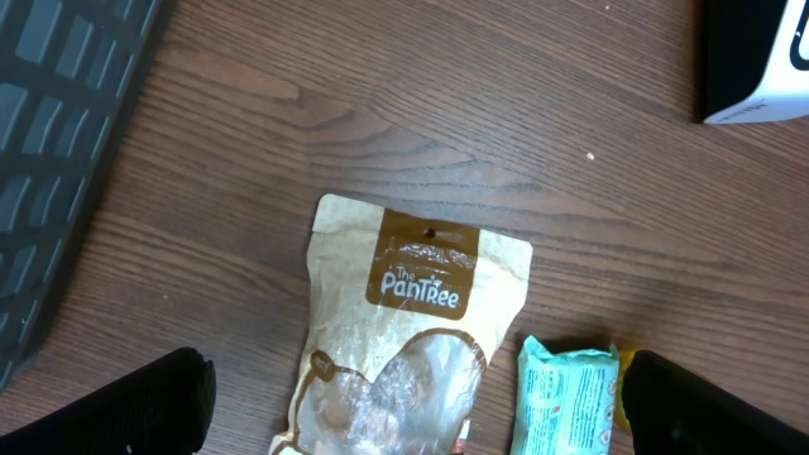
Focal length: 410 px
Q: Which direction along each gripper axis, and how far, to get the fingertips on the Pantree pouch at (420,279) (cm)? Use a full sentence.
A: Measured from the fingertips in gripper coordinates, the Pantree pouch at (420,279) lies 1.0 centimetres to the right, 7.7 centimetres down and 15.7 centimetres forward.
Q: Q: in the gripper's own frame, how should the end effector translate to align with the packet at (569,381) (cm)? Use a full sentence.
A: The gripper is lined up with the packet at (569,381) once it moves 11.6 centimetres to the right and 15.2 centimetres down.
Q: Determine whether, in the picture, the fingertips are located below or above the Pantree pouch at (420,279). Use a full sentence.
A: The fingertips appear below the Pantree pouch at (420,279) in the picture.
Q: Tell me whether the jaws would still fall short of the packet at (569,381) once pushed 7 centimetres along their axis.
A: Yep.
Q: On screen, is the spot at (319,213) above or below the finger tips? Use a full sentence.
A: The spot at (319,213) appears above the finger tips in the photo.
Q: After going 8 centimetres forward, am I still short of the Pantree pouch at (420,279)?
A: Yep.
